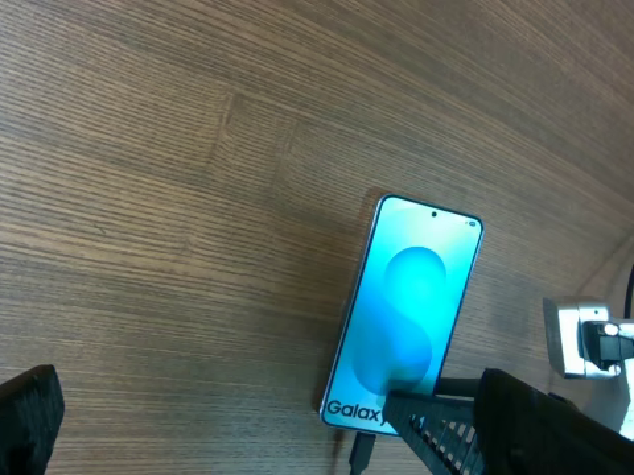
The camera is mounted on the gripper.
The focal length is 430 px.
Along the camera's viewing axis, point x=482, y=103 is 28.8 centimeters out.
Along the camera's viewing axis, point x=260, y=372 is 24.2 centimeters out.
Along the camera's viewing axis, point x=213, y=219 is 21.2 centimeters out.
